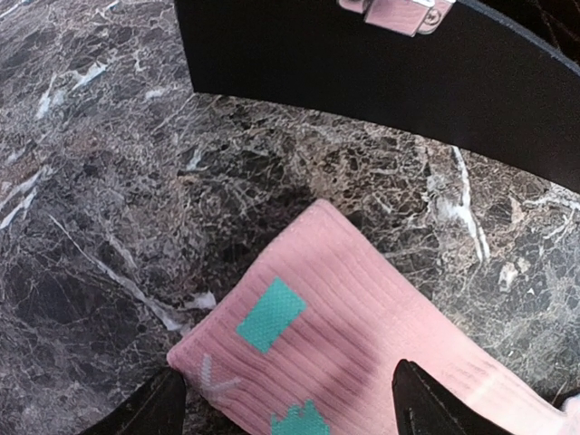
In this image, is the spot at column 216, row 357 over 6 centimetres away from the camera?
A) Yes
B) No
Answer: A)
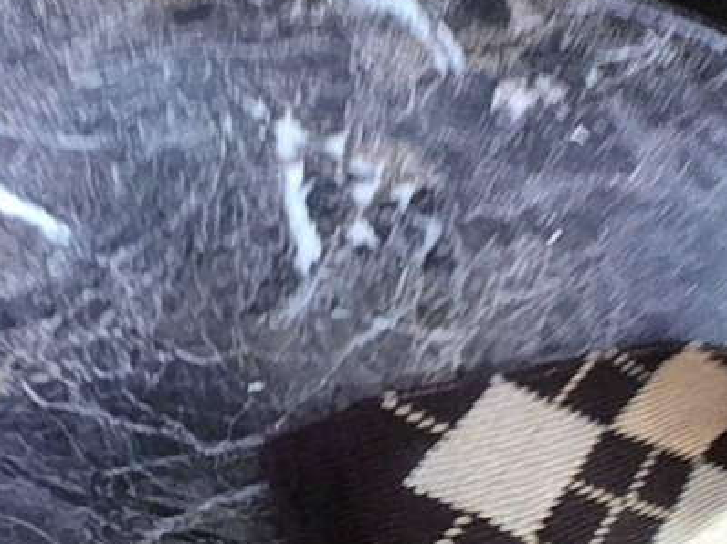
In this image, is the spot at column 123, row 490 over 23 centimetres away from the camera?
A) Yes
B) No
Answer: B)
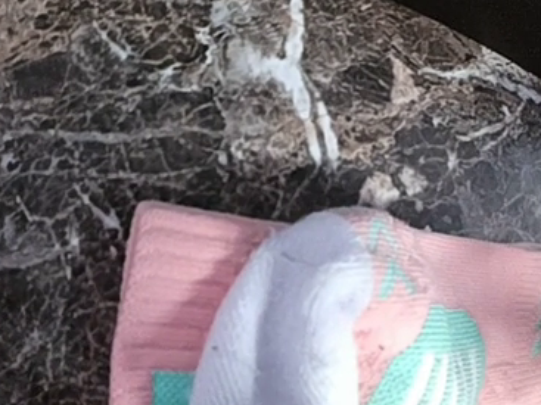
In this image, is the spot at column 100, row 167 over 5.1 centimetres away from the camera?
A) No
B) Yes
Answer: B)
